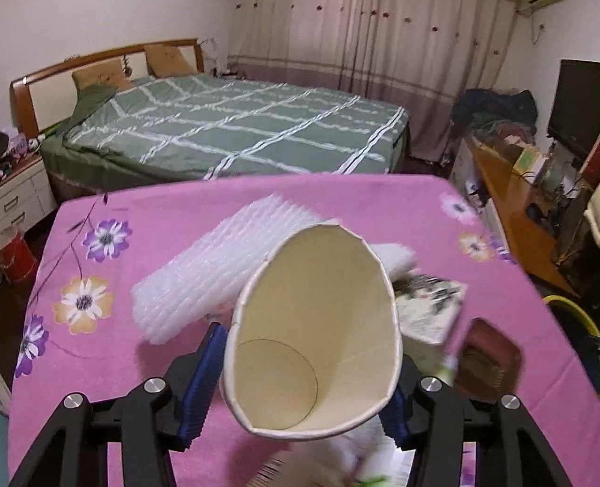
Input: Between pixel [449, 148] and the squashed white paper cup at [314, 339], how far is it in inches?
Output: 109.3
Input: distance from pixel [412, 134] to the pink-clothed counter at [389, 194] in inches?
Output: 102.8
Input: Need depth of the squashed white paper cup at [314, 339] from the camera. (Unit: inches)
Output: 4.8
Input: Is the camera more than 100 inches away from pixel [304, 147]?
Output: Nope.
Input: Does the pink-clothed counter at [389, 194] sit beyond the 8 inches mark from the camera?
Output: Yep.
